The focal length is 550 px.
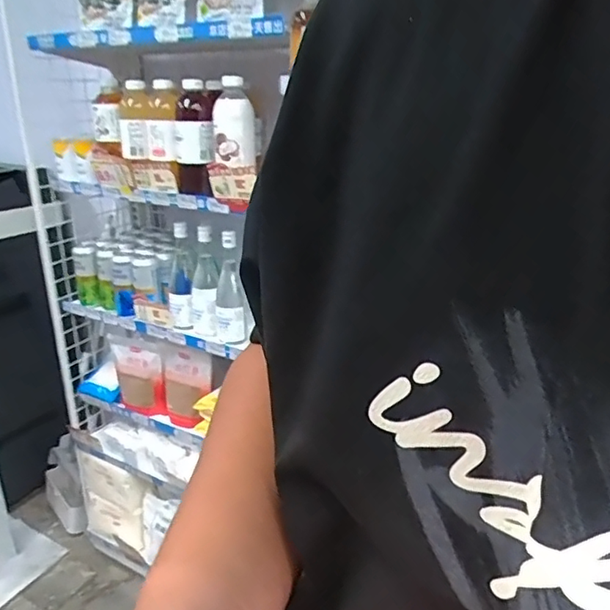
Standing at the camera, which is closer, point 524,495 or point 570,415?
point 570,415

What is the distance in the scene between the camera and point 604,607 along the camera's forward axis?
16.0cm

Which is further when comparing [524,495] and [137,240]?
[137,240]

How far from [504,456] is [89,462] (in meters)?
1.62

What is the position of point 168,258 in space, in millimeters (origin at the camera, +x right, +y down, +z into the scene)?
(-334, -114, 1342)

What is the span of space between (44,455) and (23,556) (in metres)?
0.39

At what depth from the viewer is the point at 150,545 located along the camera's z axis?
1.59m

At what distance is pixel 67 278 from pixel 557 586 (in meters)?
1.52

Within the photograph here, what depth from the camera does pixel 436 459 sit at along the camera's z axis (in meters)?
0.21

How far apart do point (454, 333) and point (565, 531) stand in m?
0.07

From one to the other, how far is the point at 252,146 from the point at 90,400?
3.144 feet

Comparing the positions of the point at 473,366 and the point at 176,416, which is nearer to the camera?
the point at 473,366

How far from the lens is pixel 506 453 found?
19.4cm

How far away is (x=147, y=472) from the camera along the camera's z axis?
1.47 metres

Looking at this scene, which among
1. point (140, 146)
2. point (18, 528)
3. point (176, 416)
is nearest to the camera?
point (140, 146)

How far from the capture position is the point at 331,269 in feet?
0.84

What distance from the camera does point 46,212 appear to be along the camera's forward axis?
151.4 cm

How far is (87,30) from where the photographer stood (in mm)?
1241

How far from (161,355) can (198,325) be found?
0.16 meters

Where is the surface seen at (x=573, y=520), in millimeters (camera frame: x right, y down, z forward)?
(81, 65, 164)

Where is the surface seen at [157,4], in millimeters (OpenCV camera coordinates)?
(-306, -624, 1135)

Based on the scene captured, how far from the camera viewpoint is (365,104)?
241mm

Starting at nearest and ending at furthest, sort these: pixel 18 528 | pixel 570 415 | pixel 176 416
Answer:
pixel 570 415
pixel 176 416
pixel 18 528
